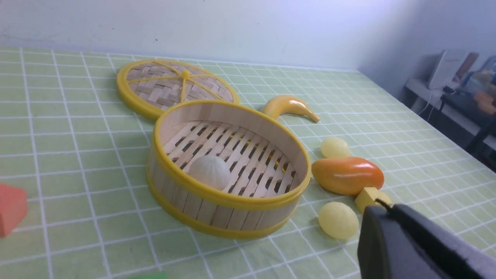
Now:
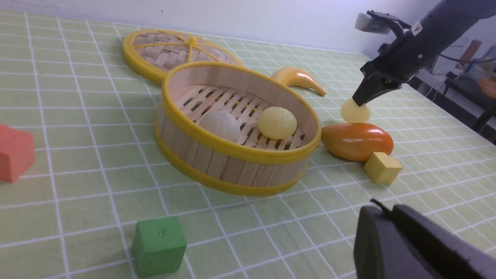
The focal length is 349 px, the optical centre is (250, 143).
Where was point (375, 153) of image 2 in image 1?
[365, 189]
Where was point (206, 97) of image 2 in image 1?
[198, 134]
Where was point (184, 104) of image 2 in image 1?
[176, 145]
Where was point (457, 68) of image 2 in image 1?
[454, 82]
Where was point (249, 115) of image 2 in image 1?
[241, 152]
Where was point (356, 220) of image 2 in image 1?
[345, 260]
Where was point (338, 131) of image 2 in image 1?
[328, 167]
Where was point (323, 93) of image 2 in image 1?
[316, 120]
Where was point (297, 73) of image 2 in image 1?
[290, 101]
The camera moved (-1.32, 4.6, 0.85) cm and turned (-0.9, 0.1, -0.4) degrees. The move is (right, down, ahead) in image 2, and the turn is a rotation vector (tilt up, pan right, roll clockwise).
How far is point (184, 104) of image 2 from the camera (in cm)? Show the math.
In image 1: (176, 145)
Lens distortion: small
Corrected for the turn = (176, 145) rotated by (0.9, -0.1, 0.4) degrees = (175, 139)
Parallax in y = 139 − 104 = 35 px
Pixels from centre = 139 − 143 = -4 px
Depth = (focal length × move down − pixels from centre × move ahead) ÷ parallax = (349 × 4.6 − (-4) × 0.85) ÷ 35 = (1605.4 − (-3.4)) ÷ 35 = 1608.8 ÷ 35 = 46.0 cm
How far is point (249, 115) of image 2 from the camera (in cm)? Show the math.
In image 1: (241, 152)
Lens distortion: small
Corrected for the turn = (241, 152) rotated by (0.9, -0.1, 0.4) degrees = (240, 146)
Parallax in y = 146 − 115 = 31 px
Pixels from centre = 146 − 143 = 3 px
Depth = (focal length × move down − pixels from centre × move ahead) ÷ parallax = (349 × 4.6 − 3 × 0.85) ÷ 31 = (1605.4 − 2.55) ÷ 31 = 1602.85 ÷ 31 = 51.7 cm
